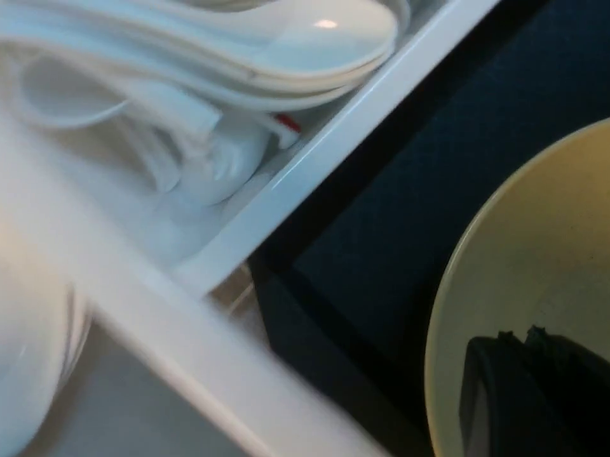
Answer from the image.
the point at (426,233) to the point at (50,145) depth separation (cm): 7.5
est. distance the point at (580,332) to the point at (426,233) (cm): 9.4
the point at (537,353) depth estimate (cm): 10.6
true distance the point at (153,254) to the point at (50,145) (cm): 6.6
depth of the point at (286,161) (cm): 22.2
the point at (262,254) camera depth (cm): 28.6
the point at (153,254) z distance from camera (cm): 21.2
